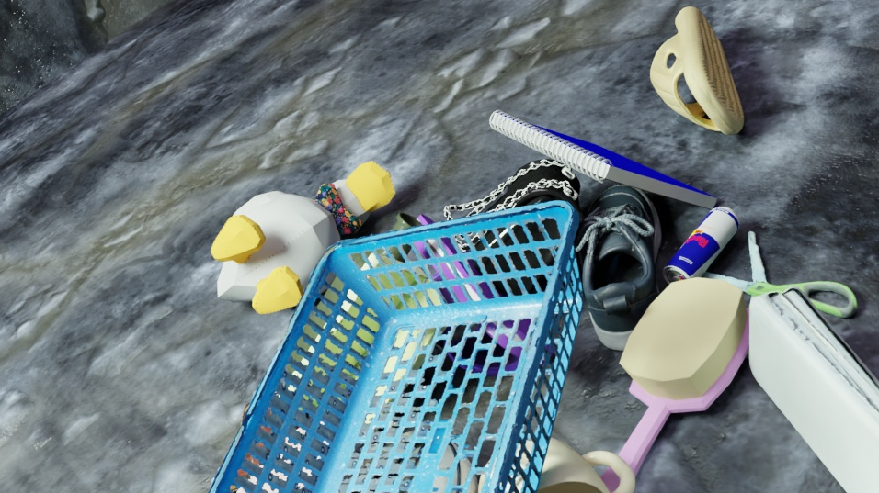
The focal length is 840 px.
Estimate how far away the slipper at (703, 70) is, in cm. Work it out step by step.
Edge pixels: (683, 7), (730, 134)
True span across the line of sight ≈ 16.3 cm
Span in pixels = √((730 - 683)² + (134 - 7)²) = 135 px
Depth = focal length × true span / span in pixels = 840 × 16.3 / 135 = 101.4 cm
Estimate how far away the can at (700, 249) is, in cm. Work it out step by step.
Edge pixels: (730, 208), (671, 282)
True span across the line of sight ≈ 9.2 cm
Span in pixels = √((730 - 671)² + (282 - 208)²) = 95 px
Depth = focal length × true span / span in pixels = 840 × 9.2 / 95 = 81.3 cm
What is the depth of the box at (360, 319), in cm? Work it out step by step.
Edge pixels: (265, 379), (447, 380)
True span across the line of sight ≈ 17.4 cm
Span in pixels = √((447 - 265)² + (380 - 379)²) = 182 px
Depth = focal length × true span / span in pixels = 840 × 17.4 / 182 = 80.3 cm
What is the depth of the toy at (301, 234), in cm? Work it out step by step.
Edge pixels: (369, 161), (241, 300)
True span across the line of sight ≈ 23.6 cm
Span in pixels = √((369 - 241)² + (300 - 161)²) = 189 px
Depth = focal length × true span / span in pixels = 840 × 23.6 / 189 = 104.9 cm
